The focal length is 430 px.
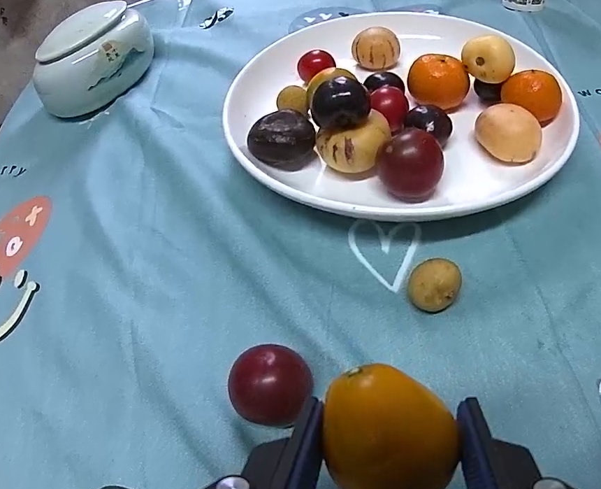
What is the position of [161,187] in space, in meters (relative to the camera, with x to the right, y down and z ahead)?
(-0.101, -0.042, 0.297)

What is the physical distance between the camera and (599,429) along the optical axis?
6.27 inches

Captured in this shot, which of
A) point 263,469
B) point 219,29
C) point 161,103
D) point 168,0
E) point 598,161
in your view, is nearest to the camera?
point 263,469

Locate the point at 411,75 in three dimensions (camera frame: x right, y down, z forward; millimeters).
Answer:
(75, -124, 287)

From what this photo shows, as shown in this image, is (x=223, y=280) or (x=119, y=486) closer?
(x=119, y=486)

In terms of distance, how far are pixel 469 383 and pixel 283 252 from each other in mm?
125

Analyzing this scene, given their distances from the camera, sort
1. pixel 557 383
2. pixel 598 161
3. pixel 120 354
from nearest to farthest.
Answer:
pixel 557 383 < pixel 120 354 < pixel 598 161

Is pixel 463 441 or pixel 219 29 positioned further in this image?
pixel 219 29

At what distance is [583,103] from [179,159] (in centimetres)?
33.4

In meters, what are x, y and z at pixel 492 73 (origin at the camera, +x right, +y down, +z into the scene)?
(0.125, -0.122, 0.259)

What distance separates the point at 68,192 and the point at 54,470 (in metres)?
0.212

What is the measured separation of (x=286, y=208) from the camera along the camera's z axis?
27.0cm

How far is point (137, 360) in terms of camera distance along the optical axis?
0.222m

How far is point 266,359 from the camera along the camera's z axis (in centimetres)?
18.1

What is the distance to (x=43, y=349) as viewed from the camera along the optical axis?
236 mm

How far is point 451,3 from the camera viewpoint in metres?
0.423

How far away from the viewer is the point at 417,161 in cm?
23.0

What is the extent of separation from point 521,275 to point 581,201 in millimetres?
82

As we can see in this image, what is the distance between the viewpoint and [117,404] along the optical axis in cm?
20.8

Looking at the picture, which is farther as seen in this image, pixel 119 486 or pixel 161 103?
pixel 161 103

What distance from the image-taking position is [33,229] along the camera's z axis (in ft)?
0.983

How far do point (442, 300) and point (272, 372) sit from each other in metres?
0.092

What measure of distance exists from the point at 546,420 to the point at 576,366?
3.5cm
